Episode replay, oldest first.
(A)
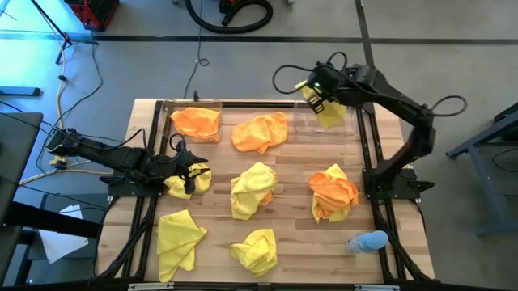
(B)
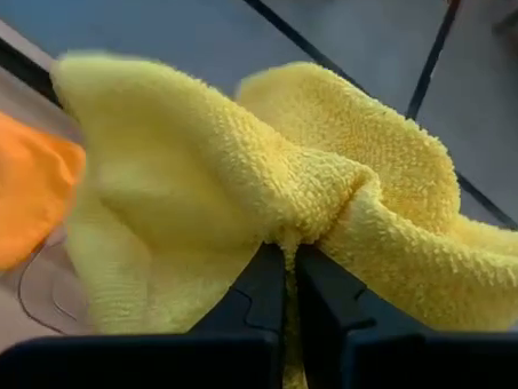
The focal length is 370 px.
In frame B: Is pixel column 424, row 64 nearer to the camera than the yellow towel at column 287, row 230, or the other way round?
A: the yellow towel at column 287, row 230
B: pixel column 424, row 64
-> A
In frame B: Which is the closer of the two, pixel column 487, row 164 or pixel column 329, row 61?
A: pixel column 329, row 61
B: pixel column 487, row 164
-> A
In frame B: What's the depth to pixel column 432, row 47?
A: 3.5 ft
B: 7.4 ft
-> B
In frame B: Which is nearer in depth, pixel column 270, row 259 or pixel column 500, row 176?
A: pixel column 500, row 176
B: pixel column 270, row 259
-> B
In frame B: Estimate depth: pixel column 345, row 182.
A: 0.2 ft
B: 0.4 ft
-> B
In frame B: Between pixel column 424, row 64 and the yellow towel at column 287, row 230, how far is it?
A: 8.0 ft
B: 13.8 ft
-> A
